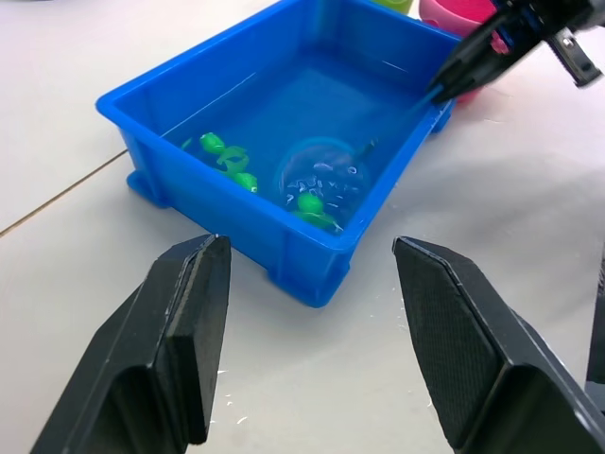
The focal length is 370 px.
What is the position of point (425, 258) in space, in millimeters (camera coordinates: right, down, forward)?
(27, 7, 81)

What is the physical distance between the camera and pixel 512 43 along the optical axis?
0.771 ft

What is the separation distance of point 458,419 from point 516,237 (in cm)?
28.6

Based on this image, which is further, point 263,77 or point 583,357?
point 263,77

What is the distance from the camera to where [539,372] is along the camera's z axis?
0.181 ft

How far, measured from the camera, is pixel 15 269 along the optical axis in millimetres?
239

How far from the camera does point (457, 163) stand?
1.145 feet

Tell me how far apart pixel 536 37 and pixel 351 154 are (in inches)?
5.75

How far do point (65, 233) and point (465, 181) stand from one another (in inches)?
12.91

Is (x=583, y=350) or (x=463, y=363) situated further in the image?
(x=583, y=350)

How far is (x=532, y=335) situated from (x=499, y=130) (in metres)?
0.386

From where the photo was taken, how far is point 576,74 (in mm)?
221

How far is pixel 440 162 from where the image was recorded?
34.4 centimetres

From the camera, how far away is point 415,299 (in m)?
0.086

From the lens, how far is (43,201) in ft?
0.889

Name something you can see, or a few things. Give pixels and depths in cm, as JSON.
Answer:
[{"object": "green toy fish", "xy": [310, 203], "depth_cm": 26.8}]

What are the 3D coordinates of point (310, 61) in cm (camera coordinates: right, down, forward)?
(0.9, -17.7, 39.4)

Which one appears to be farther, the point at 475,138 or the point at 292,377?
the point at 475,138
